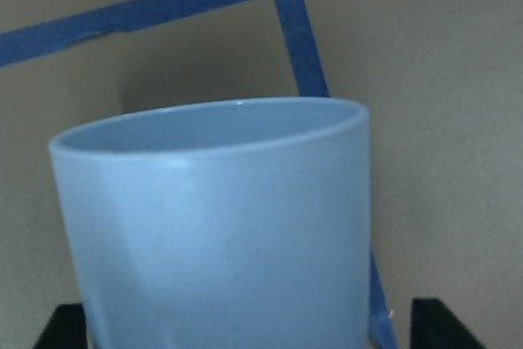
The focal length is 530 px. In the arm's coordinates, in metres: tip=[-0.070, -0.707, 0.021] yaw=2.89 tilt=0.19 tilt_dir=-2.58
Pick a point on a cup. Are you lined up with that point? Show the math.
Cup: at (217, 216)
Where the gripper would land: (245, 313)
Error right in the image ≈ -0.015 m
Error up in the image ≈ 0.037 m
Image right, in the arm's axes = (cos(yaw), sin(yaw)) = (cos(2.89), sin(2.89)) = (-0.969, 0.249)
Image up, in the arm's axes = (-sin(yaw), cos(yaw)) = (-0.249, -0.969)
Move = error right * image right + error up * image up = -0.015 * (-0.969, 0.249) + 0.037 * (-0.249, -0.969) = (0.005, -0.040) m
Target = tip + move = (-0.070, -0.707) + (0.005, -0.040) = (-0.065, -0.747) m
Length of the move = sqrt(0.005^2 + (-0.040)^2) = 0.040 m
Lined up (within 0.02 m)? 0.040 >= 0.02, so no
